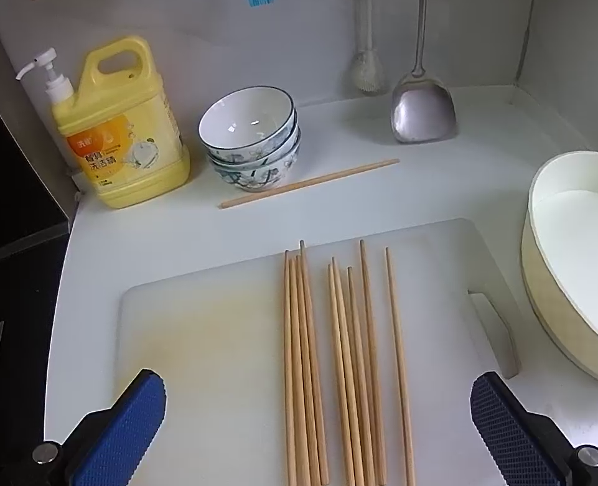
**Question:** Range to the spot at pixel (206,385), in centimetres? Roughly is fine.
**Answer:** approximately 32 cm

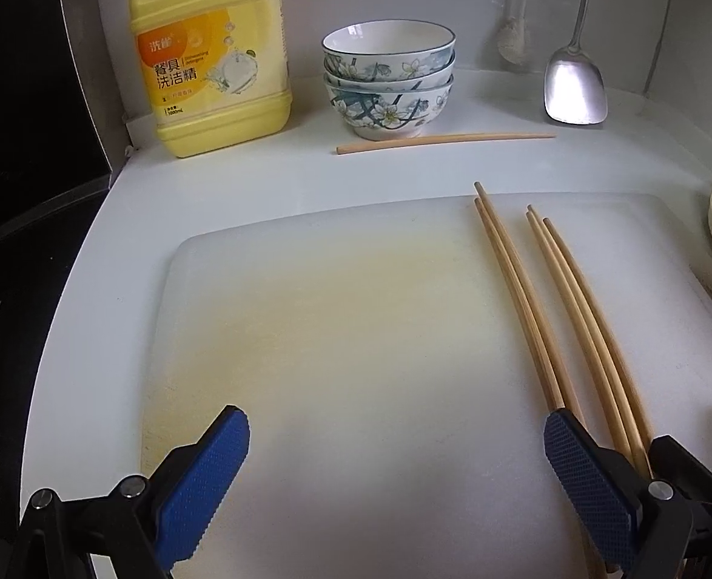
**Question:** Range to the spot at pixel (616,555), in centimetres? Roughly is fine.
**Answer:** approximately 5 cm

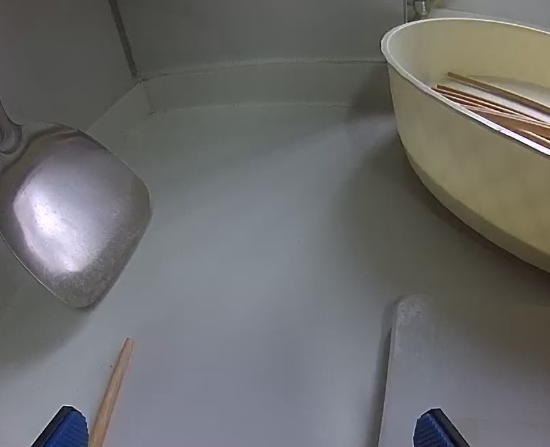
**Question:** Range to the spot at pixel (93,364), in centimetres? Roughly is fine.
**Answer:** approximately 19 cm

